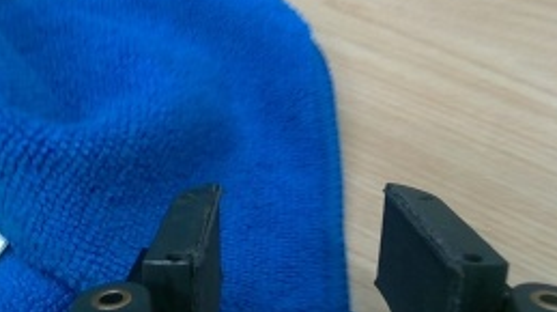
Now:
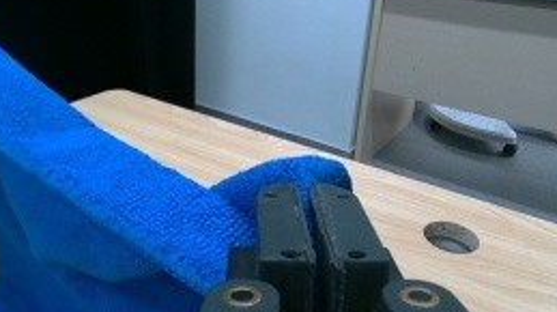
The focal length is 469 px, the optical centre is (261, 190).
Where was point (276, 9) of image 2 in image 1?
out of view
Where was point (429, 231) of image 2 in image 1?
out of view
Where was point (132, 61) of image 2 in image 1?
out of view
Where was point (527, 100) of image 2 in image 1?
out of view
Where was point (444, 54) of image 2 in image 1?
out of view
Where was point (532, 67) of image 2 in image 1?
out of view
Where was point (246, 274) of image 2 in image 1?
on the gripper
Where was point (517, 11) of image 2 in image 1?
out of view
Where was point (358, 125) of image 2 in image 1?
out of view
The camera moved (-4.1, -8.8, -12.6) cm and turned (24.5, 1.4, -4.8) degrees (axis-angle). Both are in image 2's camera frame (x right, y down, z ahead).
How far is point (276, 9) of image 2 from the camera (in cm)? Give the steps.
In image 1: out of view, so can't triangulate
Estimated depth ≈ 161.1 cm
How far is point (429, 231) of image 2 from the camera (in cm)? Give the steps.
In image 1: out of view, so can't triangulate
Estimated depth ≈ 44.1 cm
